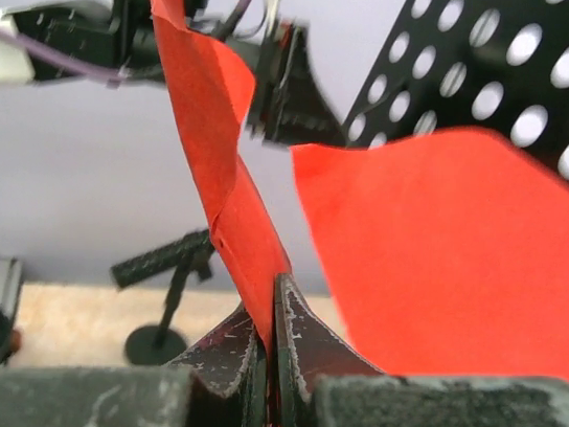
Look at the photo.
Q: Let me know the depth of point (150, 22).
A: Estimated at 36.6 centimeters.
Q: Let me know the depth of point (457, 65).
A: Estimated at 35.9 centimeters.
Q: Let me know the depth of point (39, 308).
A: Estimated at 77.3 centimeters.
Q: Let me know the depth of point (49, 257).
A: Estimated at 86.4 centimeters.
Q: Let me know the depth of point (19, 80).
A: Estimated at 37.3 centimeters.
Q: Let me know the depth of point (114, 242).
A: Estimated at 89.2 centimeters.
